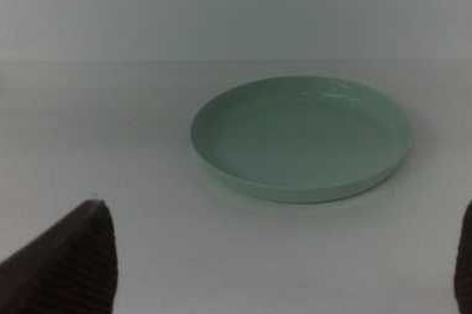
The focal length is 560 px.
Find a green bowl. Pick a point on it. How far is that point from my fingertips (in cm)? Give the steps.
Where the fingertips would meet: pixel (283, 248), depth ≈ 11.9 cm
Green bowl: pixel (302, 137), depth ≈ 49.7 cm
Ahead = object depth − fingertip depth = 49.7 − 11.9 = 37.8 cm
Right of the fingertips ≈ 4.0 cm
Down from the fingertips ≈ 0.4 cm
Straight-line distance = √(ahead² + right² + down²) = √(37.8² + 4.0² + 0.4²) = 38.0 cm
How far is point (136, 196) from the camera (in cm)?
43.1
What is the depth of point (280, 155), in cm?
47.2
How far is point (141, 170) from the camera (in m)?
0.463
